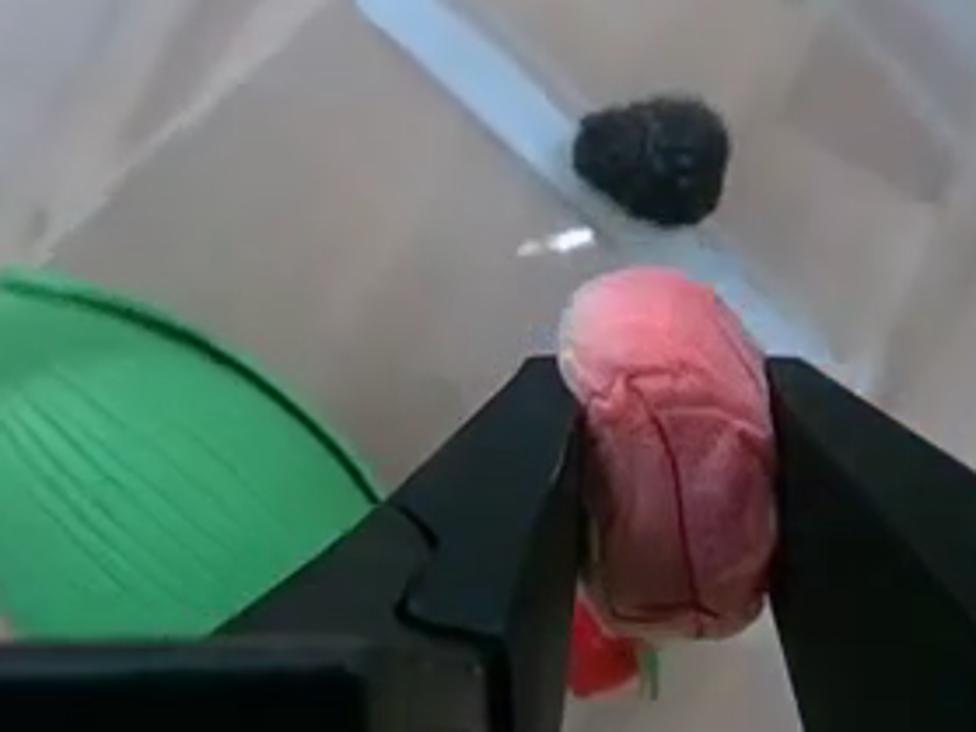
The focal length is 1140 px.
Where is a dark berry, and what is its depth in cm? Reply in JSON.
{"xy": [655, 141], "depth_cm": 19.6}
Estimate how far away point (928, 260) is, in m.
0.227
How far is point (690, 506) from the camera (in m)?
0.093
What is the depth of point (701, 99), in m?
0.220
